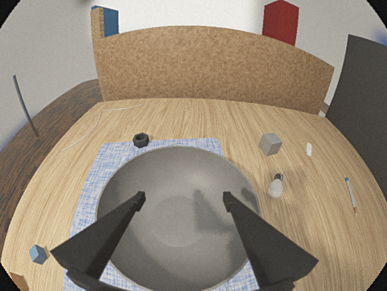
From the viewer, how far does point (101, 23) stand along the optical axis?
638 mm

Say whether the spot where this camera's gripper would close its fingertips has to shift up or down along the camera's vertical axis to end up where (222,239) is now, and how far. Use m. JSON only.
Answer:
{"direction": "down", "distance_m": 0.075}

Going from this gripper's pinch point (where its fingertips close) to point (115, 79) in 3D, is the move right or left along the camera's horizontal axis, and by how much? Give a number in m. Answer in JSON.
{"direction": "left", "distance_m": 0.339}

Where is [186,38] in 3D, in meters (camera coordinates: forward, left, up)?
(0.416, 0.027, 0.397)

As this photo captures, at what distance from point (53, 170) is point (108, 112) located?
10.82 inches

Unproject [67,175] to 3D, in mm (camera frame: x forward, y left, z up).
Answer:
(217, 281, -66)

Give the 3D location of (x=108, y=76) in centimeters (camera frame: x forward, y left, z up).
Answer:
(50.1, 38.5, 31.3)

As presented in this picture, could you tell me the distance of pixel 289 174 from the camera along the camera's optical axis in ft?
0.799

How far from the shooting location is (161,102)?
0.472 meters

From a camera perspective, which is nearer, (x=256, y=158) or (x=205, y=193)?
(x=205, y=193)

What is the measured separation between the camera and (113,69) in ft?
1.582

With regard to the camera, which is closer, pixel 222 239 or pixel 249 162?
pixel 222 239

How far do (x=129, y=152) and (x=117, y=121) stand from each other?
0.526 feet

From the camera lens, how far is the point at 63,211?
15.8cm

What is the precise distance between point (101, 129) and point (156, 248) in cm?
35.0

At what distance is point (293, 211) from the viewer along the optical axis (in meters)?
0.181

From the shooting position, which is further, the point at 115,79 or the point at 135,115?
the point at 115,79

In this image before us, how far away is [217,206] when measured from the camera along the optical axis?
189mm

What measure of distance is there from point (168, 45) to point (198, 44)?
11.2cm

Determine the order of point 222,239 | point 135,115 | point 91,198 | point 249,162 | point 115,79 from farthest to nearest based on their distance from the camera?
point 115,79 > point 135,115 > point 249,162 > point 91,198 > point 222,239

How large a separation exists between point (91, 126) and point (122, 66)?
300 millimetres

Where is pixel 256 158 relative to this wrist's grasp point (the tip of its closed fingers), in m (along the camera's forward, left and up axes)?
(0.164, -0.143, 0.016)

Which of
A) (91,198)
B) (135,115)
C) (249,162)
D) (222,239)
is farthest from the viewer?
(135,115)

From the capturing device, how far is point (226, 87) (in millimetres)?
545

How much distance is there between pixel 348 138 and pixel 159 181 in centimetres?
78.2

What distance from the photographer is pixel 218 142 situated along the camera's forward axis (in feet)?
1.030

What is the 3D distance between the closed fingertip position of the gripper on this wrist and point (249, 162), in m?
0.199
